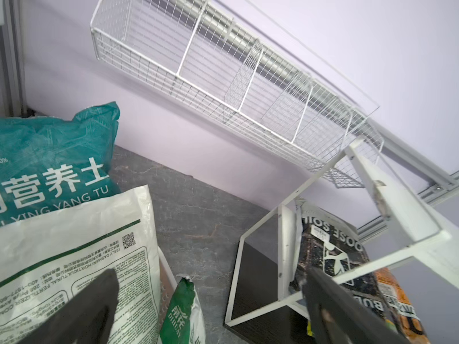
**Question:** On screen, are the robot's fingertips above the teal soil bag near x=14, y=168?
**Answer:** No.

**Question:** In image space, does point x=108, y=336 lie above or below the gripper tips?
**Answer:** Point x=108, y=336 appears below the gripper tips in the picture.

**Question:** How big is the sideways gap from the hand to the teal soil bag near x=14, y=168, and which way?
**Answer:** 192mm left, more or less.

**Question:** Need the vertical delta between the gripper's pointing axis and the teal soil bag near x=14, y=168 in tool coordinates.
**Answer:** That's 3mm up, gripper frame.

